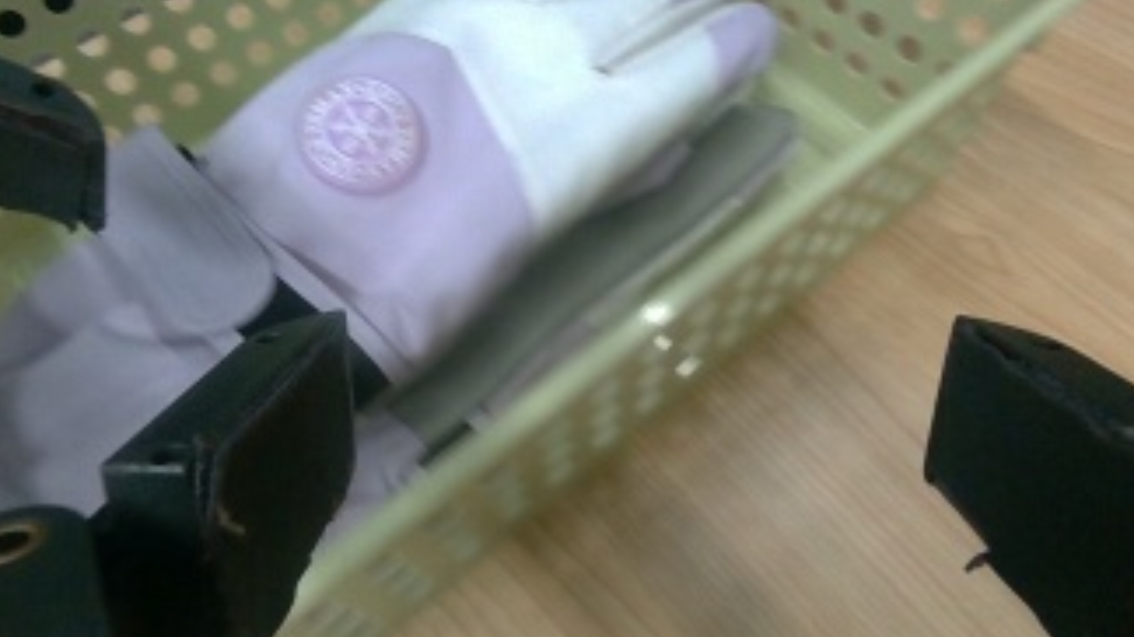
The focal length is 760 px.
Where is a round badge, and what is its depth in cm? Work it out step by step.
Position in the image: (358, 131)
Edges: (302, 136), (421, 136)
Span in the image = 421 − 302 = 119 px
Actual span ≈ 2.8 cm
Distance = focal length × actual span / span in the image = 760 × 2.8 / 119 = 17.9 cm
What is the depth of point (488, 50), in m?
0.196
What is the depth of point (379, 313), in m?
0.165
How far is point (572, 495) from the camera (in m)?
0.211
